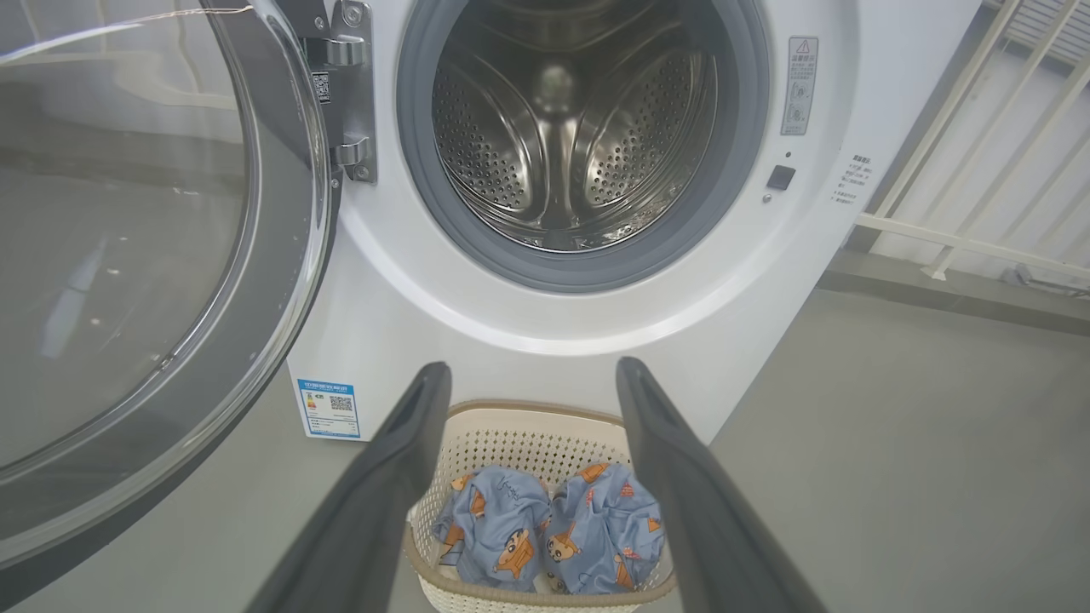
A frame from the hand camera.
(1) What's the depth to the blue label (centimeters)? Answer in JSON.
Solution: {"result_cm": 53.7}
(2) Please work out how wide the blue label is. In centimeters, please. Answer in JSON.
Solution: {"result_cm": 7.0}
